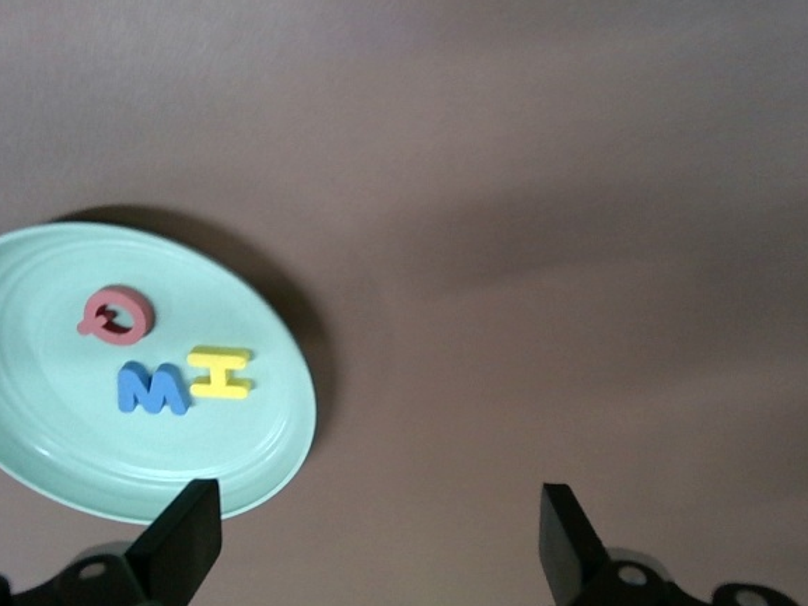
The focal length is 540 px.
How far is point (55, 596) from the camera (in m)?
0.099
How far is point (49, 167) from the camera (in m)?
0.254
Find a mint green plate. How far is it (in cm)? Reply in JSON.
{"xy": [42, 414], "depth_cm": 31.6}
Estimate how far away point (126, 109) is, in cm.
24.1
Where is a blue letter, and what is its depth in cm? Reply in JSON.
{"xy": [142, 389], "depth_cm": 30.2}
